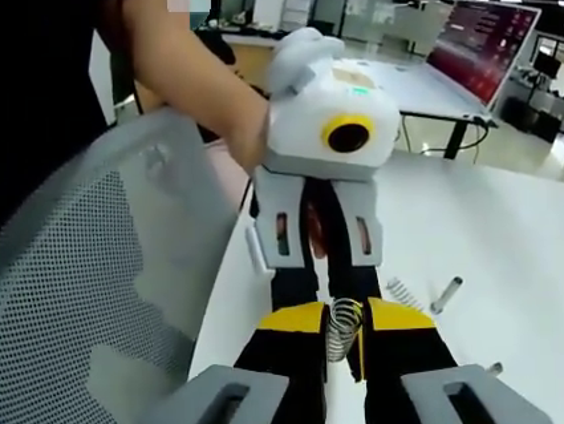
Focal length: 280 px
**Can you estimate how far the spot at (293, 217) is from the spot at (174, 210)?
1. 8 cm
2. 4 cm
3. 18 cm**
3.

**What's the depth of the spot at (130, 339) in this frame?
1. 5 cm
2. 11 cm
3. 3 cm
4. 21 cm**
4.

**How far is the spot at (405, 96) from where the picture was taken?
1. 24 cm
2. 44 cm**
2.

